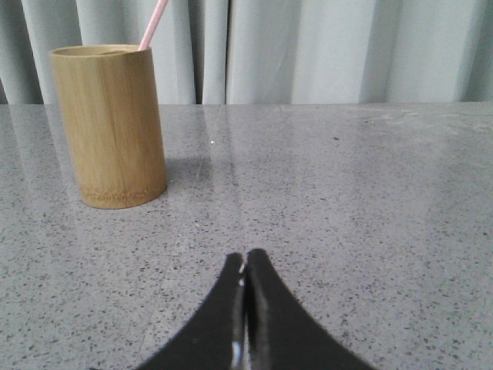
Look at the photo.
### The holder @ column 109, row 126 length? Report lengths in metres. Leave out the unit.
0.148

